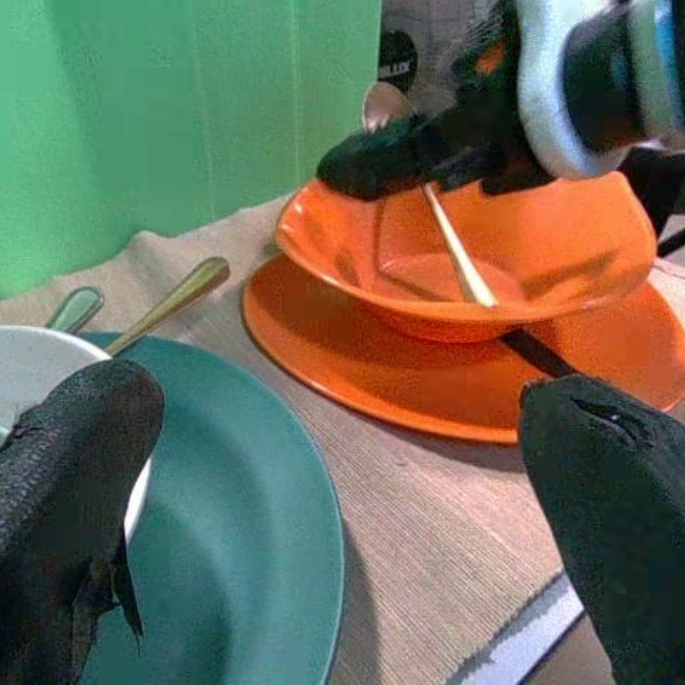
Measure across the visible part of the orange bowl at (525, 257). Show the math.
Physical size ≈ 15.4 cm
Edges: (299, 264), (654, 254)
Apparent size = √((654 - 299)² + (264 - 254)²) = 355 px
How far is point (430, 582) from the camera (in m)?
0.198
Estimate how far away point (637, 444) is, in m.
0.073
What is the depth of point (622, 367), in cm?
26.5
